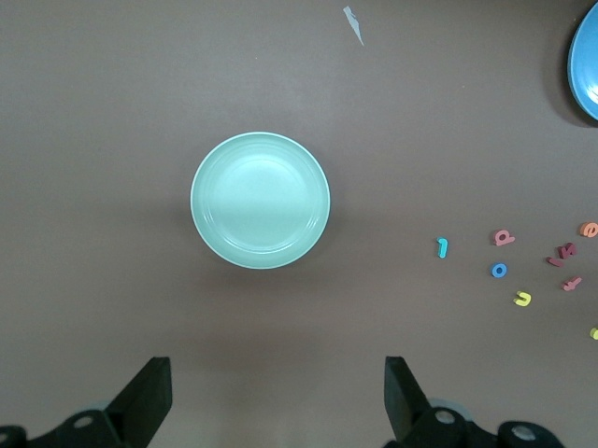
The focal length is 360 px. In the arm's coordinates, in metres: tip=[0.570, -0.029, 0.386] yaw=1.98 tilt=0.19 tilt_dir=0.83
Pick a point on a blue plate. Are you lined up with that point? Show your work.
Blue plate: at (260, 193)
Where the gripper would land: (273, 204)
Gap right in the picture ~ -0.019 m
Gap up in the picture ~ 0.017 m
Picture right, in the arm's axes = (cos(yaw), sin(yaw)) = (cos(1.98), sin(1.98)) = (-0.398, 0.917)
Picture up, in the arm's axes = (-sin(yaw), cos(yaw)) = (-0.917, -0.398)
Move = gap right * picture right + gap up * picture up = -0.019 * (-0.398, 0.917) + 0.017 * (-0.917, -0.398) = (-0.008, -0.024) m
New position = tip + move = (0.570, -0.029) + (-0.008, -0.024) = (0.562, -0.053) m
Length of the move = sqrt((-0.008)**2 + (-0.024)**2) = 0.025 m
Lined up (within 0.02 m)? 0.025 >= 0.02, so no
